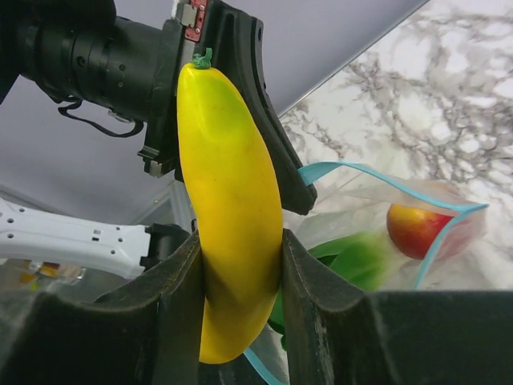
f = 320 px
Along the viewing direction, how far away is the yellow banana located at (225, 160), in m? 0.096 meters.
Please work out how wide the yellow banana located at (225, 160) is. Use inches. 1.2 inches.
